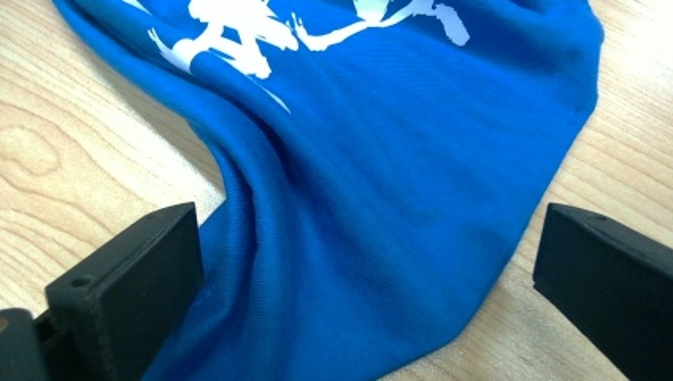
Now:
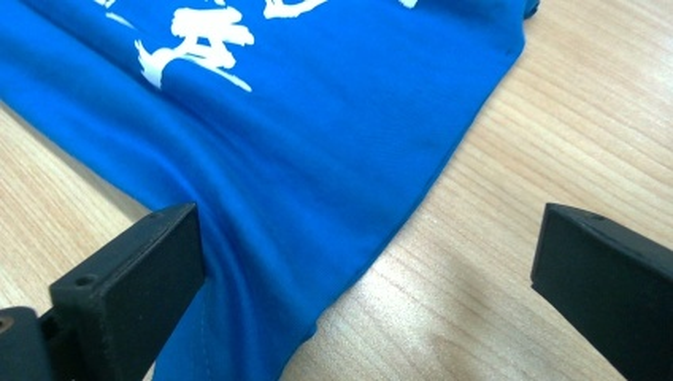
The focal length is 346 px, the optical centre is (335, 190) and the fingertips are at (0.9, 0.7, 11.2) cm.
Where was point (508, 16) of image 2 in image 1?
[579, 65]
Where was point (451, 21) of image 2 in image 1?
[510, 67]
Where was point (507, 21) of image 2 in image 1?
[580, 71]
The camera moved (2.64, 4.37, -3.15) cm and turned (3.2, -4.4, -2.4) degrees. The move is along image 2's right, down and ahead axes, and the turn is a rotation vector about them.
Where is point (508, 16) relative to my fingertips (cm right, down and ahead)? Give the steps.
Match in image 1: (579, 65)
Lens distortion: small
With the camera's turn undone = (579, 65) rotated by (-3.2, 4.4, 2.4) degrees = (621, 91)
Parallax in x = 621 − 508 = 113 px
Pixels from centre = 621 − 335 = 286 px
Depth = (focal length × move right − pixels from centre × move ahead) ÷ parallax = (346 × 2.64 − 286 × (-3.15)) ÷ 113 = (913.44 − (-900.9)) ÷ 113 = 1814.34 ÷ 113 = 16.1 cm
Right of the camera = (x − centre x) × depth ÷ focal length = (508 − 335) × 16.1 ÷ 346 = 8.1 cm
Down from the camera = (y − centre y) × depth ÷ focal length = (16 − 190) × 16.1 ÷ 346 = -8.1 cm
Offset = (right, down, depth) − fingertips = (8.1, -8.1, 16.1) − (0.9, 0.7, 11.2) = (7.2, -8.8, 4.9) cm
Would closing now pinch that exact spot? no
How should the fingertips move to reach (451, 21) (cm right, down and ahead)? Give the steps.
Match in image 1: (510, 67)
Lens distortion: small
With the camera's turn undone = (510, 67) rotated by (-3.2, 4.4, 2.4) degrees = (546, 92)
Parallax in x = 546 − 451 = 95 px
Pixels from centre = 546 − 335 = 211 px
Depth = (focal length × move right − pixels from centre × move ahead) ÷ parallax = (346 × 2.64 − 211 × (-3.15)) ÷ 95 = (913.44 − (-664.65)) ÷ 95 = 1578.09 ÷ 95 = 16.6 cm
Right of the camera = (x − centre x) × depth ÷ focal length = (451 − 335) × 16.6 ÷ 346 = 5.6 cm
Down from the camera = (y − centre y) × depth ÷ focal length = (21 − 190) × 16.6 ÷ 346 = -8.1 cm
Offset = (right, down, depth) − fingertips = (5.6, -8.1, 16.6) − (0.9, 0.7, 11.2) = (4.7, -8.8, 5.4) cm
Would closing now pinch that exact spot? no
